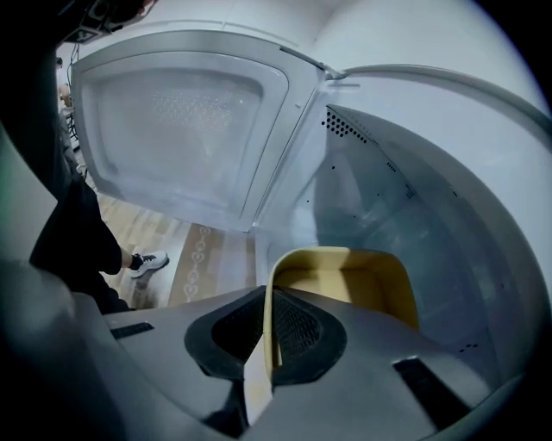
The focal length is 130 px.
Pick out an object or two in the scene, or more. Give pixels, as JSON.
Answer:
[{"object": "microwave", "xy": [414, 207]}, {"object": "yellow food container", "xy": [346, 279]}]

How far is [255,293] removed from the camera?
0.095 m

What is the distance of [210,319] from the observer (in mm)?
55

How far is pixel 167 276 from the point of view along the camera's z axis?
2.088 feet

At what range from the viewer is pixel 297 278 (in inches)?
5.56

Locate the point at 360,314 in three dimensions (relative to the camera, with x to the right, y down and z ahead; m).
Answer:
(0.049, 0.054, 0.057)

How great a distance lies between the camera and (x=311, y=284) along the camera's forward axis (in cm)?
14.1

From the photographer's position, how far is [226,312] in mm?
64

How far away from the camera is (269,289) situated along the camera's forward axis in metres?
0.101

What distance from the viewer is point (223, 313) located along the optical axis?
62mm
